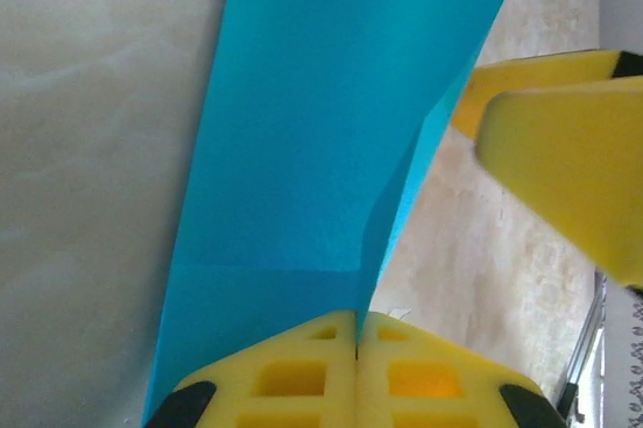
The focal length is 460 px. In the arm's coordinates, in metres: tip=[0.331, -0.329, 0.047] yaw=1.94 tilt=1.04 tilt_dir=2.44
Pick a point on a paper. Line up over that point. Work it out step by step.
Paper: pixel (325, 119)
Going straight down, the gripper lands at: (254, 306)
Offset right in the picture ≈ 0.023 m
Offset up in the picture ≈ 0.047 m
Picture right, in the arm's axes = (cos(yaw), sin(yaw)) = (cos(1.94), sin(1.94)) = (-0.361, 0.933)
Picture up, in the arm's axes = (-sin(yaw), cos(yaw)) = (-0.933, -0.361)
Move = offset right · picture right + offset up · picture up = 0.023 · (-0.361, 0.933) + 0.047 · (-0.933, -0.361) = (-0.052, 0.004) m
New position = tip + move = (0.331, -0.329) + (-0.052, 0.004) = (0.279, -0.325) m
Distance to move = √((-0.052)² + 0.004²) = 0.052 m
Lined up before the move (within 0.02 m)? 0.052 ≥ 0.02, so no
